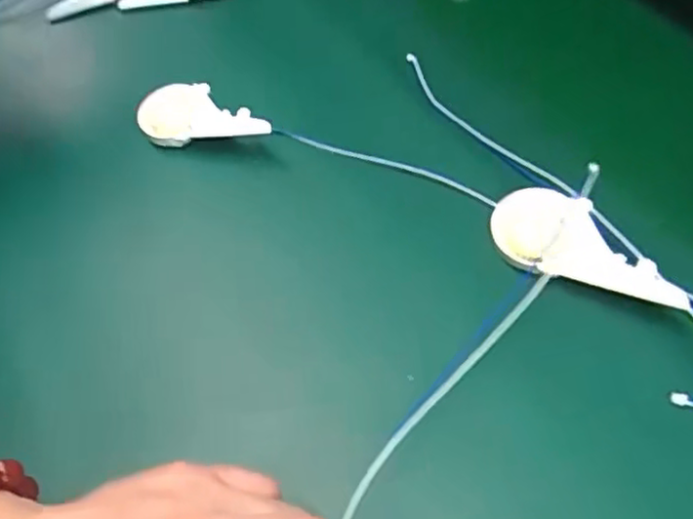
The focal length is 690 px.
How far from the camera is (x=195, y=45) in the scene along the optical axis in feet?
1.703

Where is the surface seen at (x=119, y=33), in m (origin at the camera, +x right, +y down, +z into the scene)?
(-0.179, -0.178, 0.517)

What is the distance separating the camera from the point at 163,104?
1.415 feet

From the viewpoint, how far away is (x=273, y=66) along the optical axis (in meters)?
0.516

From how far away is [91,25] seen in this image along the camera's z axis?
513 millimetres

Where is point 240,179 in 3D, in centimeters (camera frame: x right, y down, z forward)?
(-8.0, -6.0, 50.4)

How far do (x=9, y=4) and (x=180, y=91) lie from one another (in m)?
0.206

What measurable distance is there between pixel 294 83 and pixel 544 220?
0.227 m

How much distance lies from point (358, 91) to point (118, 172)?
201mm

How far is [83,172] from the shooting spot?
1.733 feet

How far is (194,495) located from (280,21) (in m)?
0.378

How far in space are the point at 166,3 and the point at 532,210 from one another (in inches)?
12.65

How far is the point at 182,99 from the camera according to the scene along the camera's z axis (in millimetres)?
432

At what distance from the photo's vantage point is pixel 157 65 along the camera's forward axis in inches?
20.47

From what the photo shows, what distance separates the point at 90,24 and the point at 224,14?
0.106 metres

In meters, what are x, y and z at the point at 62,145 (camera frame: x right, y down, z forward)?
(-0.226, -0.091, 0.526)

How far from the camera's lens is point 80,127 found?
20.73 inches

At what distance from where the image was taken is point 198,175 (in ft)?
1.714
